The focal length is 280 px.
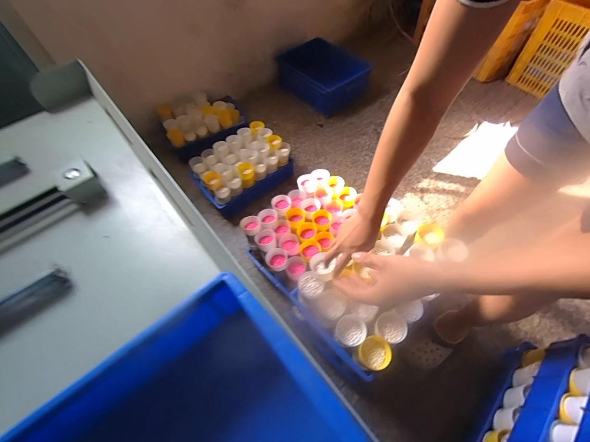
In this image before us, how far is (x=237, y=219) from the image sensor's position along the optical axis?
1.201m

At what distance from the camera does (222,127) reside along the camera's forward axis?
1.341 meters

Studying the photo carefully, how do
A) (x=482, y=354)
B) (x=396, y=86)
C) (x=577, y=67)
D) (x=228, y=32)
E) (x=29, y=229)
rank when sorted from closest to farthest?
1. (x=577, y=67)
2. (x=29, y=229)
3. (x=482, y=354)
4. (x=228, y=32)
5. (x=396, y=86)

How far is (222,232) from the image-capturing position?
1.158 meters

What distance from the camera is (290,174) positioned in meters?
1.313

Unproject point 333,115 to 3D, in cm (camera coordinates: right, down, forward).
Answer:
(21.1, -58.5, 152.3)

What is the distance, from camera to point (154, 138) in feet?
4.074

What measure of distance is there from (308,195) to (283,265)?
280 millimetres

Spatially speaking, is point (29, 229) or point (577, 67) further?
point (29, 229)

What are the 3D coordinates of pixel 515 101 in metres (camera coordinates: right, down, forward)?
(1.039, -0.563, 1.302)

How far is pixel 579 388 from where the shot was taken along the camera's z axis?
558 millimetres

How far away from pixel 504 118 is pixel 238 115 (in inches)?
50.88

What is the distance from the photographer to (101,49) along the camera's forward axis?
1.182 m

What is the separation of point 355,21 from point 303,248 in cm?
162.8

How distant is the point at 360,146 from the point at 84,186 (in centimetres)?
114.7

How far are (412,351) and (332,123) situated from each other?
1132mm

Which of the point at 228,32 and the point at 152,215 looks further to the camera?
the point at 228,32

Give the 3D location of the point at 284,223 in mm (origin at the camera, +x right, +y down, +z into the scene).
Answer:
(-36, 7, 919)

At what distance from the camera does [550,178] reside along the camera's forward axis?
513 mm

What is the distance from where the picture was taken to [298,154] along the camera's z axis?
1.369 m

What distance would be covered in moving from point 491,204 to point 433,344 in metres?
0.464

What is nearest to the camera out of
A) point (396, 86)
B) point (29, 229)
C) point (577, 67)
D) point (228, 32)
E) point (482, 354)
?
point (577, 67)

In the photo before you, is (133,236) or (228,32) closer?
(133,236)
